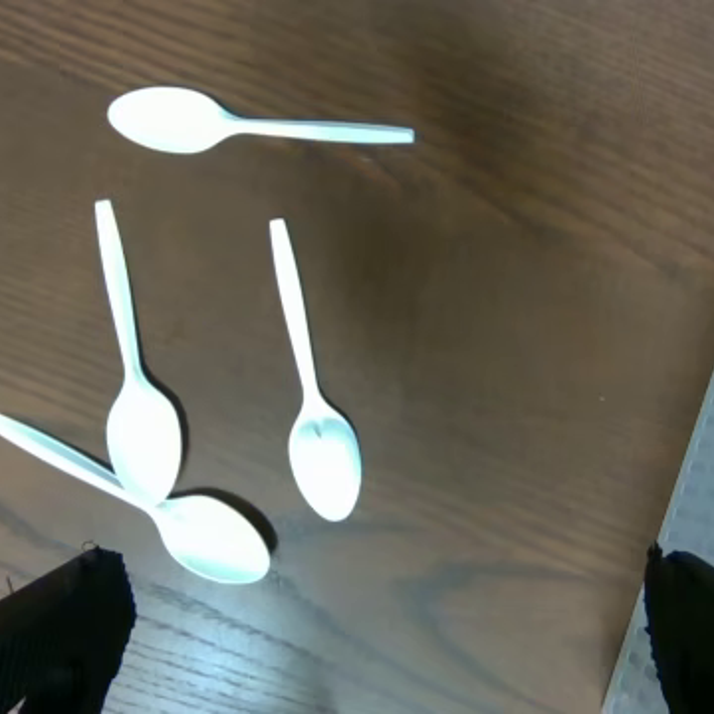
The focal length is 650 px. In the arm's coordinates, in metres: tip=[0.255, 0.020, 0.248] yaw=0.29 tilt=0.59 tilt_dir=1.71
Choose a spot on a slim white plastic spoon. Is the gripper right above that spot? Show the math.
Slim white plastic spoon: pixel (326, 463)
Going straight down, the gripper lands at: (332, 480)
Offset right in the picture ≈ -0.004 m
Offset up in the picture ≈ 0.008 m
Picture right, in the arm's axes = (cos(yaw), sin(yaw)) = (cos(0.29), sin(0.29)) = (0.958, 0.286)
Picture up, in the arm's axes = (-sin(yaw), cos(yaw)) = (-0.286, 0.958)
Move = offset right × picture right + offset up × picture up = -0.004 × (0.958, 0.286) + 0.008 × (-0.286, 0.958) = (-0.006, 0.007) m
Target = tip + move = (0.255, 0.020) + (-0.006, 0.007) = (0.249, 0.027) m
Length of the move = √((-0.006)² + 0.007²) = 0.009 m
Lined up (within 0.02 m)? 0.009 < 0.02, so yes
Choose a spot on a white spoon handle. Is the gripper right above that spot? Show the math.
White spoon handle: pixel (106, 221)
Going straight down, the gripper lands at: (332, 480)
Offset right in the picture ≈ -0.128 m
Offset up in the picture ≈ 0.141 m
Picture right, in the arm's axes = (cos(yaw), sin(yaw)) = (cos(0.29), sin(0.29)) = (0.958, 0.286)
Picture up, in the arm's axes = (-sin(yaw), cos(yaw)) = (-0.286, 0.958)
Move = offset right × picture right + offset up × picture up = -0.128 × (0.958, 0.286) + 0.141 × (-0.286, 0.958) = (-0.163, 0.098) m
Target = tip + move = (0.255, 0.020) + (-0.163, 0.098) = (0.092, 0.118) m
Length of the move = √((-0.163)² + 0.098²) = 0.190 m
Lined up (within 0.02 m)? 0.190 ≥ 0.02, so no
